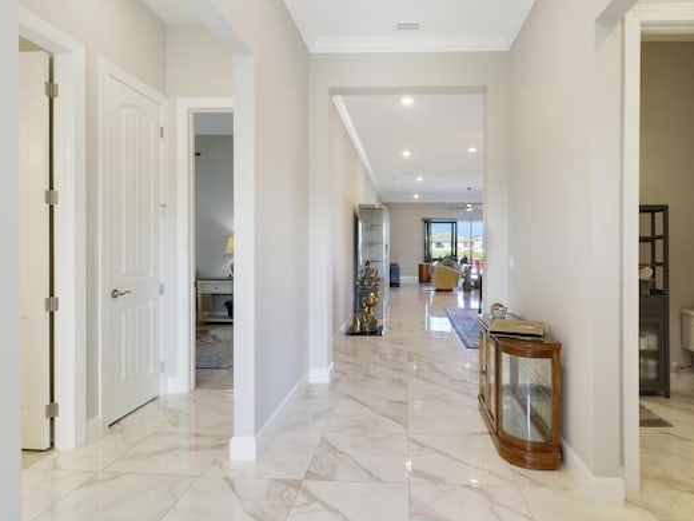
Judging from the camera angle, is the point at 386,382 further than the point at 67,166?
Yes

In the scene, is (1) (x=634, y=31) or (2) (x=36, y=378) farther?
(2) (x=36, y=378)

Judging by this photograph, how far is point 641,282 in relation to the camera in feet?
10.2

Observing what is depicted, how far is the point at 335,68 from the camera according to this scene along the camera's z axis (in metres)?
3.57

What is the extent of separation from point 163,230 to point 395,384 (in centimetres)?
243

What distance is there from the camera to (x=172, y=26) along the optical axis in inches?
138

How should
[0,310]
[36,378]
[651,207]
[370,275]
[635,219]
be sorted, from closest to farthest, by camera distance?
1. [0,310]
2. [635,219]
3. [36,378]
4. [651,207]
5. [370,275]

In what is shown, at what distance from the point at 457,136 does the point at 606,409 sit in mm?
5335

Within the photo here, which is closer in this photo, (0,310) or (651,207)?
(0,310)

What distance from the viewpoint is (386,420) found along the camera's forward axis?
9.35ft

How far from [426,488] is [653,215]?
9.44 feet

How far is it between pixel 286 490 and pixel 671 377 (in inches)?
130

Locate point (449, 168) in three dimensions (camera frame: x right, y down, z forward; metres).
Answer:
(2.33, -2.07, 8.91)

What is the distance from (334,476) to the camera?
2.14 metres

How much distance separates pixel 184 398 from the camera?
3.40 metres

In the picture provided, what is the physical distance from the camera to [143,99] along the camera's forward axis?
3219 mm

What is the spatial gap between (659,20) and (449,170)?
730 centimetres

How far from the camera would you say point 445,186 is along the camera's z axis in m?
11.4

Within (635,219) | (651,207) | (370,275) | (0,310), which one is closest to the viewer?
(0,310)

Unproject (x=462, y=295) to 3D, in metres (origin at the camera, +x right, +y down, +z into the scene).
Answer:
(3.17, 0.96, 10.69)

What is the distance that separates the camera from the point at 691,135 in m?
3.18

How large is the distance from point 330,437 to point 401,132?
492 centimetres

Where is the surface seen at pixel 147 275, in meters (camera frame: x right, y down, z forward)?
(-1.58, 0.12, 3.29)
